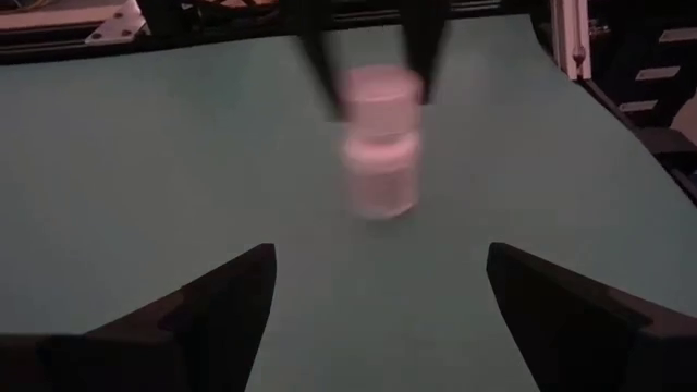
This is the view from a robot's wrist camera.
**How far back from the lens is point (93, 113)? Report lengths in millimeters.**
303 millimeters

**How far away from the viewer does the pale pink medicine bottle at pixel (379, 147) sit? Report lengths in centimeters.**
17.3 centimeters

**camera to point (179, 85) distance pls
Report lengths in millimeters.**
323 millimeters

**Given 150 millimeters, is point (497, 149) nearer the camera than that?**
No

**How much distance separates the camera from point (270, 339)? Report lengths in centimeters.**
16.3 centimeters

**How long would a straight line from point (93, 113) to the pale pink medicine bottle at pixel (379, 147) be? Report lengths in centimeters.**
27.6 centimeters

